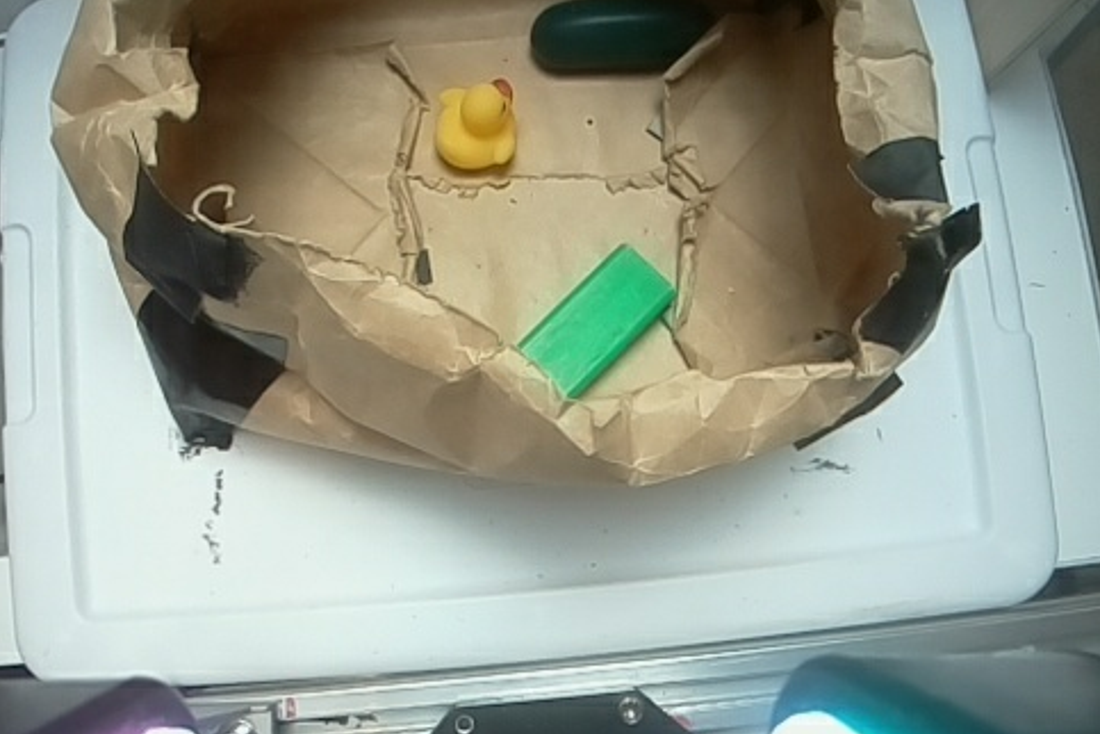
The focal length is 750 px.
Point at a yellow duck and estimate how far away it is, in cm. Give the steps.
Location: (477, 121)
Edges: (470, 88), (479, 167)
Apparent size = sqrt((479 - 470)^2 + (167 - 88)^2) = 80 px
Real size: about 2.9 cm
Distance from the camera = focal length * real size / apparent size = 750 * 2.9 / 80 = 27.2 cm
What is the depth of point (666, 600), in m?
0.289
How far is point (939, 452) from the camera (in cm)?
29.1
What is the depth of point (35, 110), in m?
0.314
